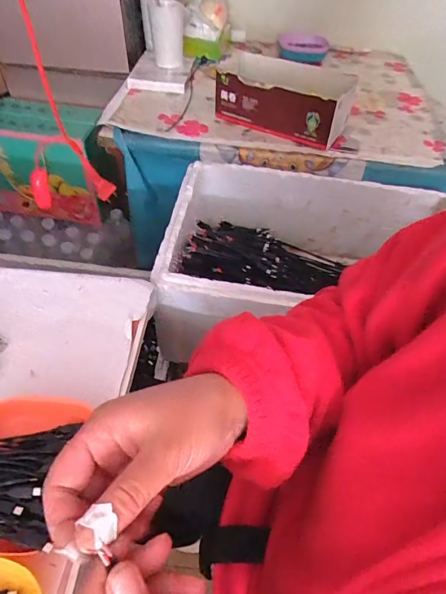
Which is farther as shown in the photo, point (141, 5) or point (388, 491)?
point (141, 5)

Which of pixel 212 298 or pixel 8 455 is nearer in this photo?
pixel 8 455

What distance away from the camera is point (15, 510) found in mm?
328

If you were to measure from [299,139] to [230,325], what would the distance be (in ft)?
1.95

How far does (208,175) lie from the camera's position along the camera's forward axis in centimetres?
80.0

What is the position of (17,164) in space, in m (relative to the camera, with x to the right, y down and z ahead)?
(-0.488, -0.314, 0.961)

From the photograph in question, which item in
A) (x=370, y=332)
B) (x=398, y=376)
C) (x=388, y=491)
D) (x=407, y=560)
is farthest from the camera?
(x=370, y=332)

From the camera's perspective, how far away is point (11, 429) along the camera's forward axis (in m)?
0.39

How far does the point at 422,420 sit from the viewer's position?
217mm

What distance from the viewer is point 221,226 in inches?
34.24

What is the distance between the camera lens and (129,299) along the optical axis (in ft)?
1.73

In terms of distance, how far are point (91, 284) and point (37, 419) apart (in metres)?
0.21

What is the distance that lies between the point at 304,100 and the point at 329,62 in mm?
463

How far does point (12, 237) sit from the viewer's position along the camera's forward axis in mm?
1033

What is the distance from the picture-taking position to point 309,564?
25.7 centimetres

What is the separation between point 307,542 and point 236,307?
1.161 ft

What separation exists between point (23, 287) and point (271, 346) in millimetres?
409

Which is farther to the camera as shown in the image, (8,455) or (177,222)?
(177,222)

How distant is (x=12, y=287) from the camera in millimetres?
540

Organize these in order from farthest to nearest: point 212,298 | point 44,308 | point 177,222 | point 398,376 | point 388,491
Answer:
point 177,222, point 212,298, point 44,308, point 398,376, point 388,491

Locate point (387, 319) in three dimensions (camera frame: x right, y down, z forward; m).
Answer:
(0.118, 0.016, 0.280)

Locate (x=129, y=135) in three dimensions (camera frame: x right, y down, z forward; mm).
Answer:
(-179, -307, 768)

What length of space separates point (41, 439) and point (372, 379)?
1.031 feet
